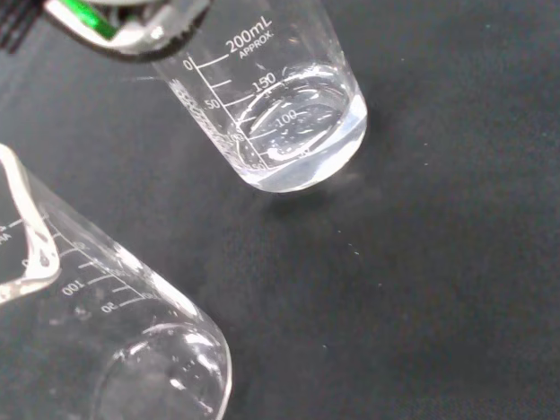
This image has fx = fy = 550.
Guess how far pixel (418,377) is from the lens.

roughly 161 millimetres

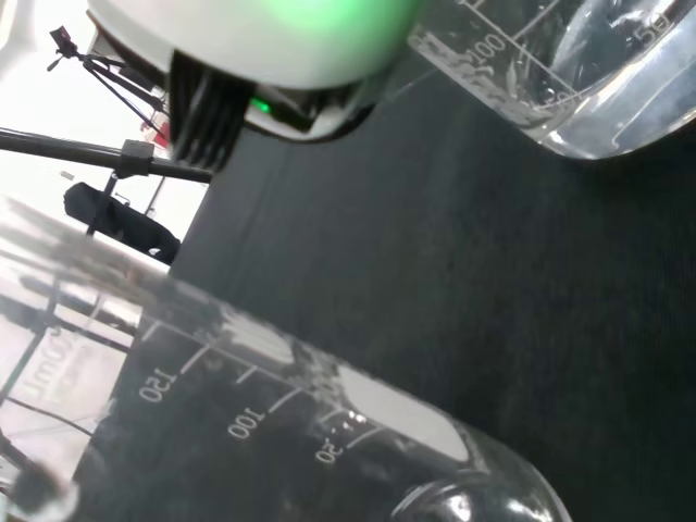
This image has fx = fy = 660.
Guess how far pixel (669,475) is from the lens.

roughly 91 millimetres

